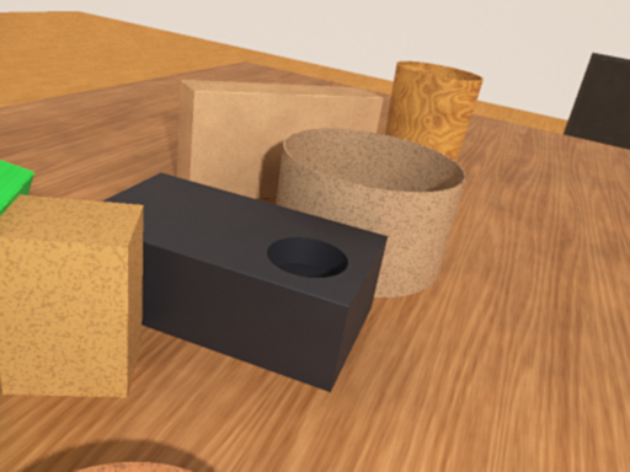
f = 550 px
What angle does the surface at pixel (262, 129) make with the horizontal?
90 degrees
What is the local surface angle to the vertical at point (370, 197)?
0 degrees
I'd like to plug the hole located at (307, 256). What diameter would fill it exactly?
1.8 inches
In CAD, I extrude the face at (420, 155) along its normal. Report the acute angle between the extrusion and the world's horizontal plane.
0 degrees
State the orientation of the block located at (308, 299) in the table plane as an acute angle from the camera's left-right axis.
19 degrees
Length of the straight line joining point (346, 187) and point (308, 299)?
4.0 inches
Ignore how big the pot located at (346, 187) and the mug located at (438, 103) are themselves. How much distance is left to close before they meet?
4.3 inches
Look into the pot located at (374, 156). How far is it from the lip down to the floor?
2.8 inches
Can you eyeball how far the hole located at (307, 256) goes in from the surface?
0.7 inches
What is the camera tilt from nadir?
64 degrees
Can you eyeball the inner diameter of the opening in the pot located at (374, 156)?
5.3 inches
